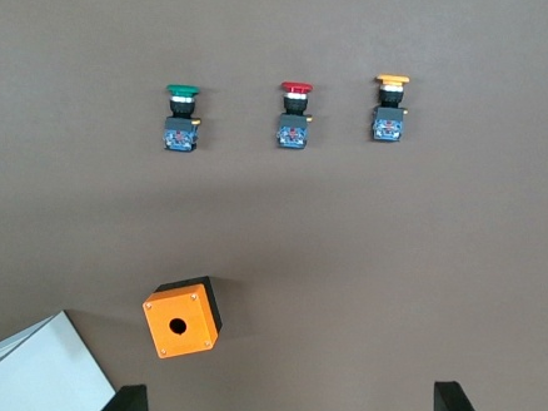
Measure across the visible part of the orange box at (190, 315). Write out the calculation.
True size: about 8.6 cm
Opposite edges: (149, 327), (217, 308)
Apparent size = sqrt((217 - 149)^2 + (327 - 308)^2) = 71 px
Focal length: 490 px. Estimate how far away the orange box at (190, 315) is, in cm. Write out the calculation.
Depth = focal length * true size / apparent size = 490 * 8.6 / 71 = 59.4 cm
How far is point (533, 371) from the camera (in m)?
0.686
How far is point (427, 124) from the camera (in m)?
0.610
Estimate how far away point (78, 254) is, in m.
0.650
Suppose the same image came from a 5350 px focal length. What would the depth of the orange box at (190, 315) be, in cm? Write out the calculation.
Depth = focal length * true size / apparent size = 5350 * 8.6 / 71 = 648.0 cm
